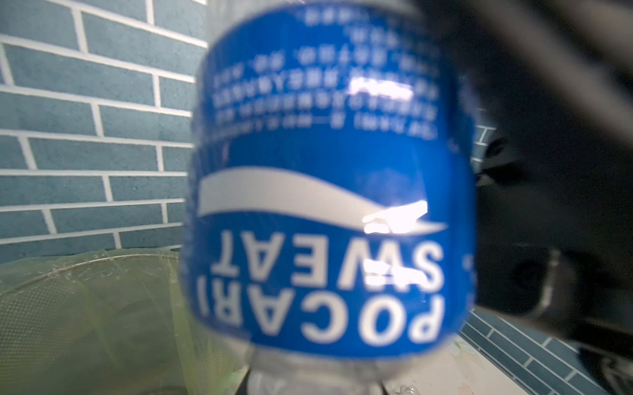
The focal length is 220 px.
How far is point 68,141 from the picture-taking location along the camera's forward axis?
10.40 inches

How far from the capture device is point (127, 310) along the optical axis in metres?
0.324

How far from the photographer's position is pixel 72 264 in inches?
10.74

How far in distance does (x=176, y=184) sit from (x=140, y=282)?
0.143m

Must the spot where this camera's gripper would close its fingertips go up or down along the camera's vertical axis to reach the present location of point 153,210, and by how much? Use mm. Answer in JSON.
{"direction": "up", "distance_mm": 59}

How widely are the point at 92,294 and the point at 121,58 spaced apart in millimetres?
279

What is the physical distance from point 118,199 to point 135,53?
0.587 ft

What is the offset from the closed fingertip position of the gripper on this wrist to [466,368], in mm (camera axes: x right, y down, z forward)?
(426, 331, 498)

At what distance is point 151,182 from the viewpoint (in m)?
0.327

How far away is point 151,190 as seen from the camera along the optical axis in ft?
1.089

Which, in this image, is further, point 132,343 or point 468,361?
point 468,361

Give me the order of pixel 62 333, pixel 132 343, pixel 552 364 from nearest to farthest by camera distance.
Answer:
pixel 62 333, pixel 132 343, pixel 552 364

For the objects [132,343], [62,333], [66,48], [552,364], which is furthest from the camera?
[552,364]

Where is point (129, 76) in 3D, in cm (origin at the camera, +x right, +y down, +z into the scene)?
(-21.6, -15.9, 26.9)

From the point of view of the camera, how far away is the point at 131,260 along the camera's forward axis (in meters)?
0.307

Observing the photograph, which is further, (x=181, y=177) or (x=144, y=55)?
(x=181, y=177)

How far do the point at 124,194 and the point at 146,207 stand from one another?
3.2cm

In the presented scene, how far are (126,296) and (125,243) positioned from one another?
0.252 feet

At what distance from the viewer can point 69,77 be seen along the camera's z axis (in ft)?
0.802

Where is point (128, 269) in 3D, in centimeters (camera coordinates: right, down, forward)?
(-24.9, 6.9, 30.7)

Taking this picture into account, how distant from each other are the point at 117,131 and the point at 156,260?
16.7 cm

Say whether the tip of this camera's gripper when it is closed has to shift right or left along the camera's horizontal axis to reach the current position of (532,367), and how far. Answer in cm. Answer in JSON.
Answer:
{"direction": "right", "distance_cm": 61.6}

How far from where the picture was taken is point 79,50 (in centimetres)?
24.1

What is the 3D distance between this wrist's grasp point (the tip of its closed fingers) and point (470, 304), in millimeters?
63

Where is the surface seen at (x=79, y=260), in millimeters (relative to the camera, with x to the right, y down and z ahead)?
(-287, 52, 278)

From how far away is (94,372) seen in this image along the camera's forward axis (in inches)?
12.81

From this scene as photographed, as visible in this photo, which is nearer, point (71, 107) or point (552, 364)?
point (71, 107)
